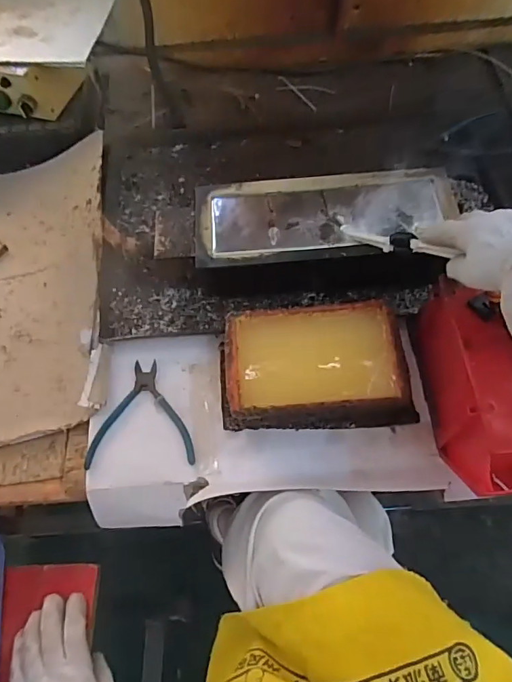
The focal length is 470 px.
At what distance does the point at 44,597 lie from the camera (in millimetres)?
558

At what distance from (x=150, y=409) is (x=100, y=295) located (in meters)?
0.179

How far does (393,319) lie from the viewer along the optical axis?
55.9 centimetres

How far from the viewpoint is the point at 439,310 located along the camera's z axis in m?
0.526

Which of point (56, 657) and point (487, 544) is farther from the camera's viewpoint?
point (487, 544)

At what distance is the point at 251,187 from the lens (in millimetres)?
655

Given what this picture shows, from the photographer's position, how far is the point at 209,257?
591mm

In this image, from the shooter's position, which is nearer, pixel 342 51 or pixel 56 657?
pixel 56 657

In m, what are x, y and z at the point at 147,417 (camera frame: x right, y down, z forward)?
(-0.134, 0.096, 0.584)

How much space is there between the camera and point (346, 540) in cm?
45.8

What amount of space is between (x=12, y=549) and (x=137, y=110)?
1045 mm

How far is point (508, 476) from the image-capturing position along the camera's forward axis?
0.466m

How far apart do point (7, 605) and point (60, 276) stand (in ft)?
1.445

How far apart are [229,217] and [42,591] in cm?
51.4

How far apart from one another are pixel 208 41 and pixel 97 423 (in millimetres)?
793

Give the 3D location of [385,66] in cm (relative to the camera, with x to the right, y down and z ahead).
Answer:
(25.9, -54.8, 93.8)

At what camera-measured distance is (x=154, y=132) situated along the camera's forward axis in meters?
0.854

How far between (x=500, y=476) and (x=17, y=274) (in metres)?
0.710

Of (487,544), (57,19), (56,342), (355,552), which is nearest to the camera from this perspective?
(355,552)

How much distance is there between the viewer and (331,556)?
0.450m

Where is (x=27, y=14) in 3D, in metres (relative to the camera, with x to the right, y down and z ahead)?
(-0.381, -0.544, 0.794)

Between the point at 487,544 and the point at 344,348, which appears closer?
the point at 344,348

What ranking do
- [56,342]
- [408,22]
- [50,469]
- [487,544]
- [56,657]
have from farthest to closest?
[487,544] → [408,22] → [56,342] → [50,469] → [56,657]
